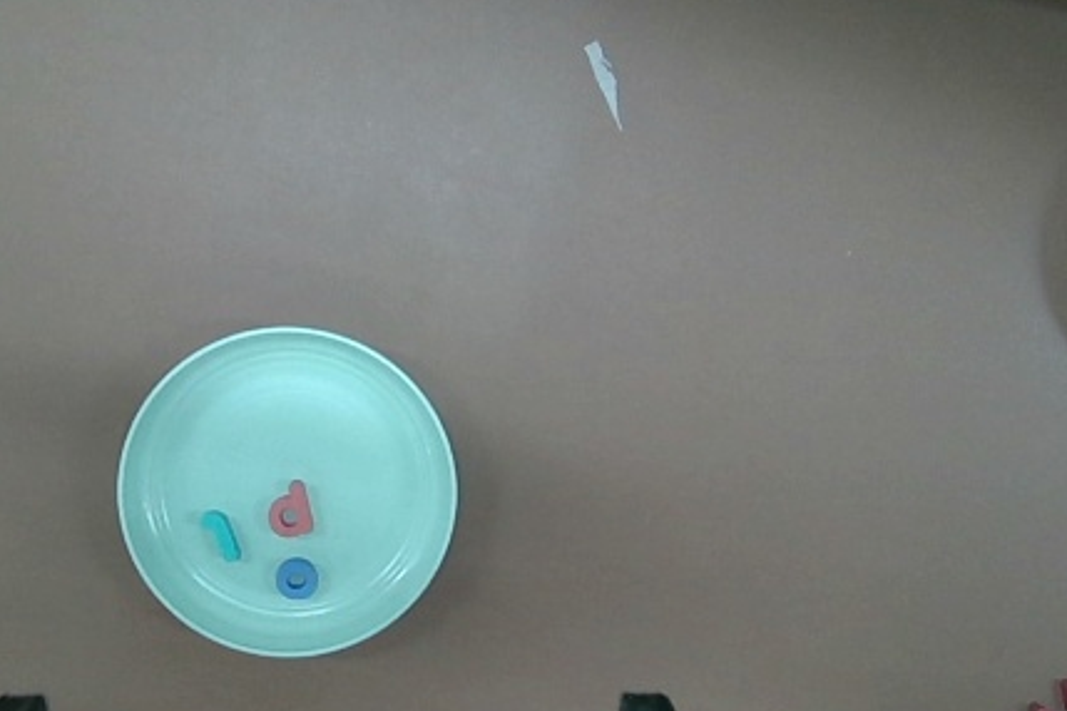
To fit around the green plate located at (x=272, y=408), the fingers should spread 197 mm.
In camera coordinates, the green plate located at (x=272, y=408) has a depth of 581 mm.
